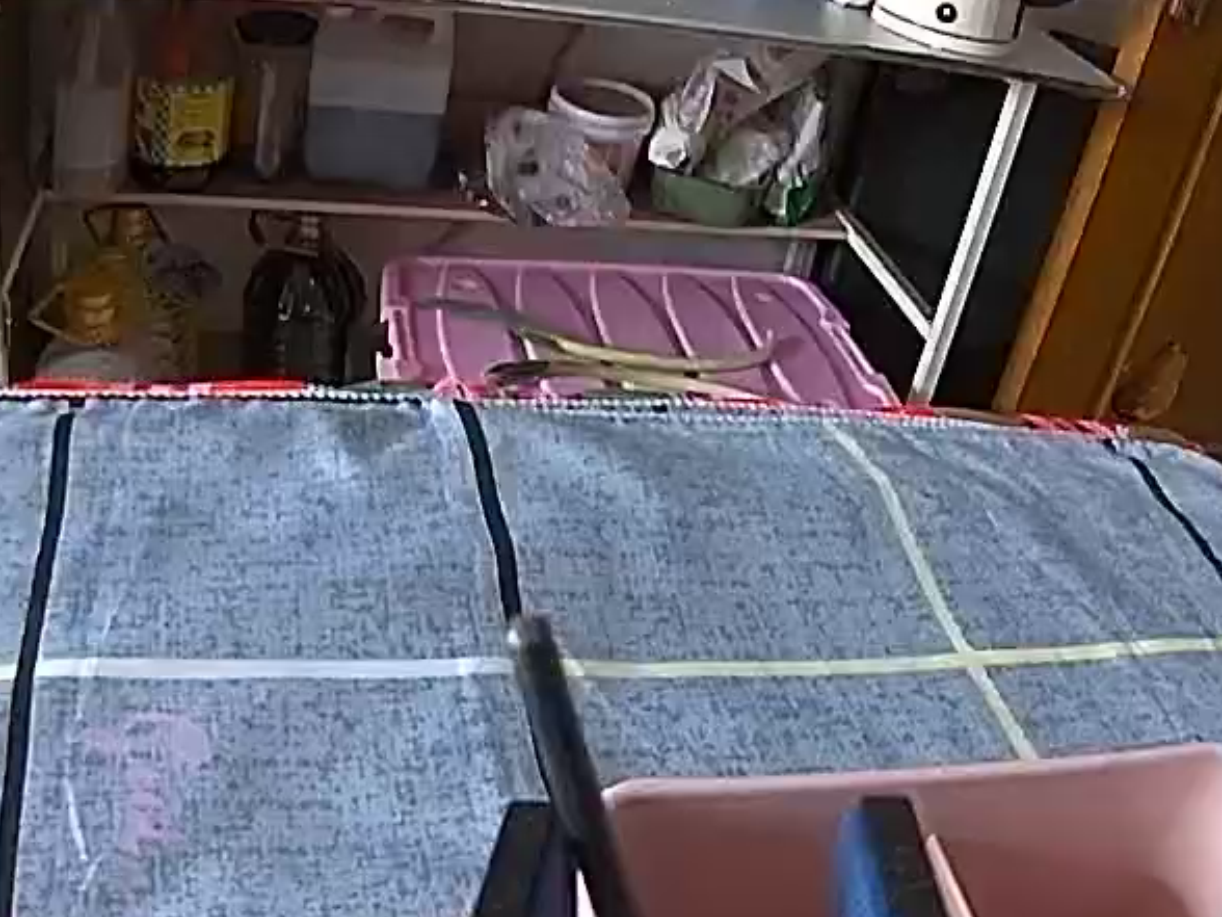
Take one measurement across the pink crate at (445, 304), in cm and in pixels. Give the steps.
Physical size: about 53.5 cm
Edges: (383, 314), (854, 342)
Apparent size = sqrt((854 - 383)^2 + (342 - 314)^2) = 472 px
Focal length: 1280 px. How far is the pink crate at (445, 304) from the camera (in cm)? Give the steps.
Distance = focal length * physical size / apparent size = 1280 * 53.5 / 472 = 145.1 cm
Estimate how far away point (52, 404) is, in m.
0.46
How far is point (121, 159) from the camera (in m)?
1.28
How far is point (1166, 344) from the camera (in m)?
1.54
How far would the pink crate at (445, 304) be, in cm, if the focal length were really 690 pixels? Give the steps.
Distance = focal length * physical size / apparent size = 690 * 53.5 / 472 = 78.2 cm
